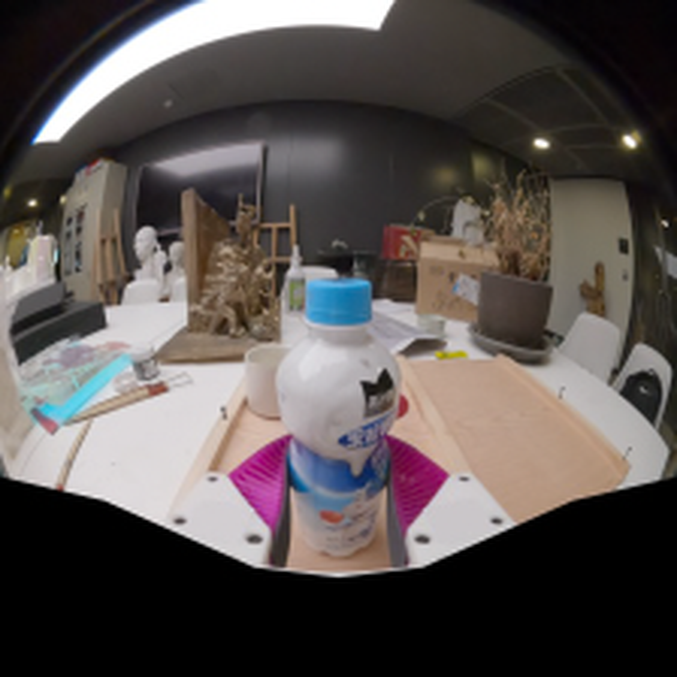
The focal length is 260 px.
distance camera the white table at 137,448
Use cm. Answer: ~23.8 centimetres
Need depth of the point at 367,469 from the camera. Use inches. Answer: ~4.4 inches
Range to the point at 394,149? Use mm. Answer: ~2188 millimetres
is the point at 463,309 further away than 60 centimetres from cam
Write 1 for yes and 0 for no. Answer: 1
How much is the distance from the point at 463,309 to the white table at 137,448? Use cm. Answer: ~100.0 centimetres
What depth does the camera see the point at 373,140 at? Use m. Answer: ~2.141 metres
